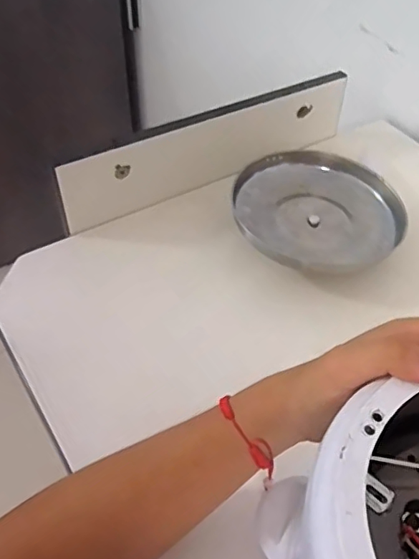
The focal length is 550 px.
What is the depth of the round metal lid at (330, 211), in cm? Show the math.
Edges: (232, 214), (407, 214)
Actual span: about 19.8 cm
Apparent span = 407 - 232 = 175 px
Depth = focal length * actual span / apparent span = 550 * 19.8 / 175 = 62.2 cm
